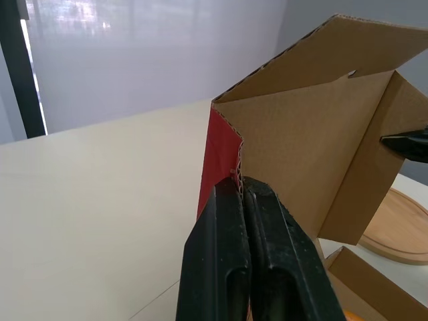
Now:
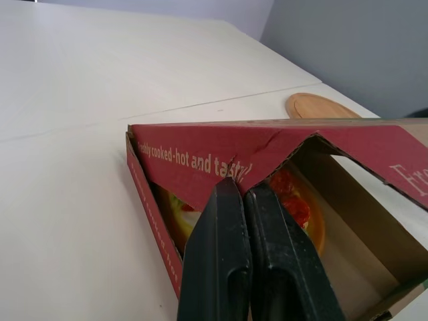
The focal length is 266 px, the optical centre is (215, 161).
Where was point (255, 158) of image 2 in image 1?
moved
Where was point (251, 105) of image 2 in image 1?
hidden
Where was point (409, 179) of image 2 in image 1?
moved
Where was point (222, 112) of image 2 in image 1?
hidden
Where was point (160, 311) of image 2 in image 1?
out of view
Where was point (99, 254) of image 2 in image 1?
out of view
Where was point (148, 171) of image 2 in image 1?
out of view
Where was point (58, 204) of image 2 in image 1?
out of view
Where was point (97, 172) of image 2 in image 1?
out of view
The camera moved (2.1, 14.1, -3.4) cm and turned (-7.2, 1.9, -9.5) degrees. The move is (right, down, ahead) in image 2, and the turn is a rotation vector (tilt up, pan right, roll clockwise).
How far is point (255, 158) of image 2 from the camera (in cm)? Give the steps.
Match in image 1: it moved, so can't triangulate
Estimated depth ~ 8.9 cm
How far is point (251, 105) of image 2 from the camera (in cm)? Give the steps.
Match in image 1: hidden, so can't triangulate
Estimated depth ~ 45.1 cm
